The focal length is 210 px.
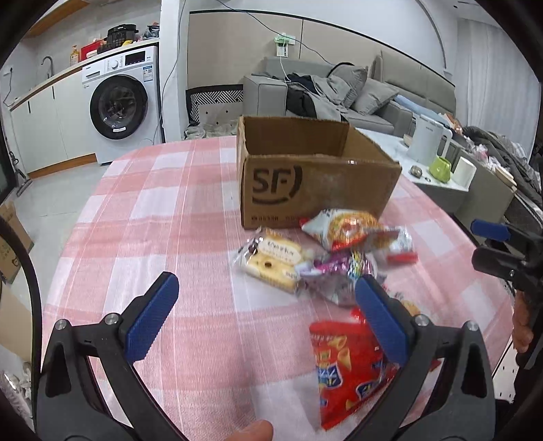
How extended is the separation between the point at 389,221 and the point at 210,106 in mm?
2565

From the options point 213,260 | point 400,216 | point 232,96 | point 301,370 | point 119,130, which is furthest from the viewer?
point 232,96

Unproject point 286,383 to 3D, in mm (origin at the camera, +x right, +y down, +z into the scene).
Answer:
(17, 169, 169)

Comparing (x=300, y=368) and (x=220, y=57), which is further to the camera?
(x=220, y=57)

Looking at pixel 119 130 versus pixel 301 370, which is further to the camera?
pixel 119 130

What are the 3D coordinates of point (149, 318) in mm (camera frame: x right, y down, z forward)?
(-52, 43, 72)

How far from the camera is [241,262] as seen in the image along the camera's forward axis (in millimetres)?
271

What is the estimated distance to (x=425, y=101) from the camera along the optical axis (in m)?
2.31

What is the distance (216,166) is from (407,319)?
19.72 inches

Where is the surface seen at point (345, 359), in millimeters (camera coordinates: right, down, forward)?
(64, 121, 146)

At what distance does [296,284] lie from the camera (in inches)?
9.98

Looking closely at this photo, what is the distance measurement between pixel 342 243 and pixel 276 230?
0.13 meters

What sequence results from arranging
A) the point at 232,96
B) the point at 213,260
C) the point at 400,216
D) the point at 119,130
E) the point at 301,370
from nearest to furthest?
the point at 301,370 < the point at 213,260 < the point at 400,216 < the point at 119,130 < the point at 232,96

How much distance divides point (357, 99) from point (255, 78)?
1.12 m

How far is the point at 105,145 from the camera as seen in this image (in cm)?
154.5

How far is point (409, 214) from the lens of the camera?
1.310 ft

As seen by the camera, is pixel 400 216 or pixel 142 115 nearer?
pixel 400 216

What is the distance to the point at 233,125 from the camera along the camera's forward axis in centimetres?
243.0

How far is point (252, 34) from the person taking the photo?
5.676ft

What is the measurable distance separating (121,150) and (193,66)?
1.29 m

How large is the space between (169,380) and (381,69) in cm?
324.3

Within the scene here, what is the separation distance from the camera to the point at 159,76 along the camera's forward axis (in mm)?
1374

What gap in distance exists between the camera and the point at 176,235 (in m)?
0.31
